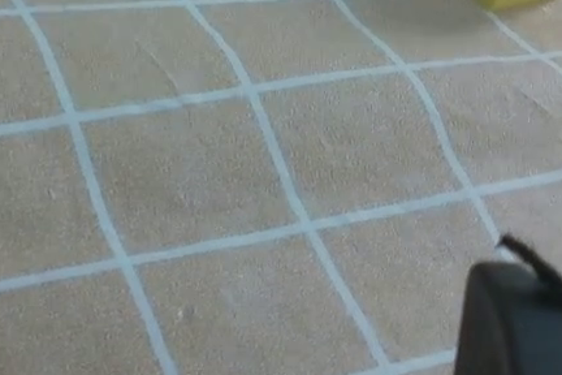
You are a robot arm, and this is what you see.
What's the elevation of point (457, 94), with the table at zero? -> 0 mm
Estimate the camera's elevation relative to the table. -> 203 mm
